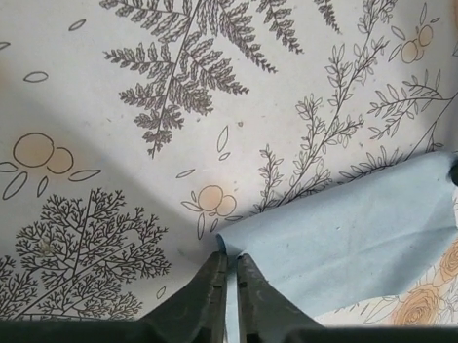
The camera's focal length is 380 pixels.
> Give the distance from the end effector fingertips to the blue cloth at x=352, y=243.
0.064 metres
